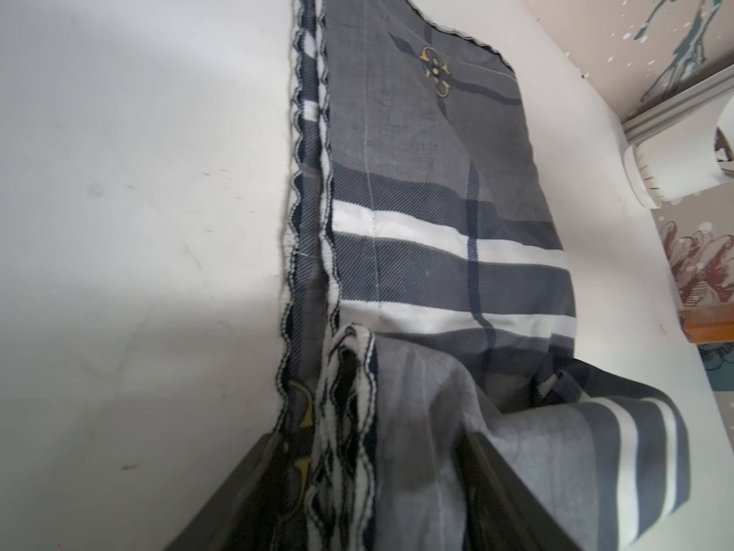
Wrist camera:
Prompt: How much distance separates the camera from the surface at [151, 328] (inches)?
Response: 3.6 inches

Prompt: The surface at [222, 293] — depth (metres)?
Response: 0.105 metres

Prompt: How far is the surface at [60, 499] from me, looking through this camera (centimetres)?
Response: 7.4 centimetres

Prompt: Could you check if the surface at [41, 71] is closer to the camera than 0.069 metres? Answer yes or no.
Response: no

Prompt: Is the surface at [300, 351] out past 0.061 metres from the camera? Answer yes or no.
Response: yes

